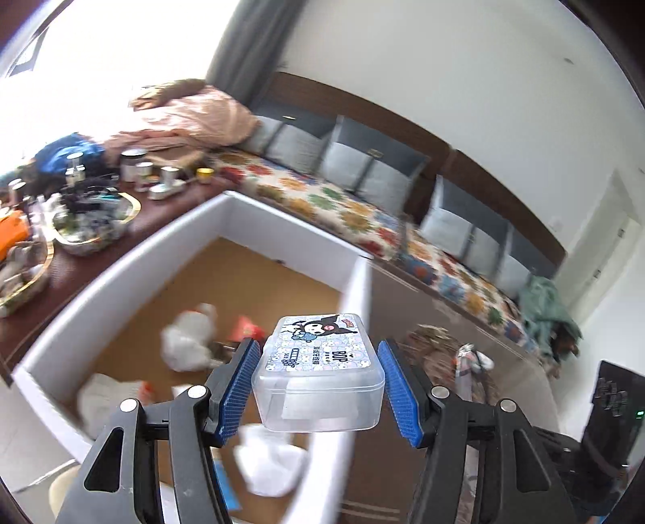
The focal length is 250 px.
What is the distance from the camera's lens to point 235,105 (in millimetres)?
1132

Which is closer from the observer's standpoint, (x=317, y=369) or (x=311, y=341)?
(x=317, y=369)

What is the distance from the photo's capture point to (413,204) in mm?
1423

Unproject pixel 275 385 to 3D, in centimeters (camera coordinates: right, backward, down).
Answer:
(-1.7, -9.7, 4.4)

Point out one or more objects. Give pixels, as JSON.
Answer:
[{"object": "clear box", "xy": [319, 377]}]

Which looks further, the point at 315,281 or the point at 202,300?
the point at 315,281

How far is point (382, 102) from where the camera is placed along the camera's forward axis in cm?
126.7

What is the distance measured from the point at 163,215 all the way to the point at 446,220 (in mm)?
1378

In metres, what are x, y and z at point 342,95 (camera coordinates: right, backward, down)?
(0.174, -1.260, -1.180)

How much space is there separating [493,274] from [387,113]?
122.6 cm

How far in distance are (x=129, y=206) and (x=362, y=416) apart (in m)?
0.68

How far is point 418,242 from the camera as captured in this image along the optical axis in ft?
3.99

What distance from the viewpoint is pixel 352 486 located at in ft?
0.79

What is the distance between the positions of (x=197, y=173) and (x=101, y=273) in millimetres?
580

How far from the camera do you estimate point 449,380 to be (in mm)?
453

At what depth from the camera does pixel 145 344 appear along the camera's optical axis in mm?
276

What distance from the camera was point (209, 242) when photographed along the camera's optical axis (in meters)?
0.47

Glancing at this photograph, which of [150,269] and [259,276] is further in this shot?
[259,276]
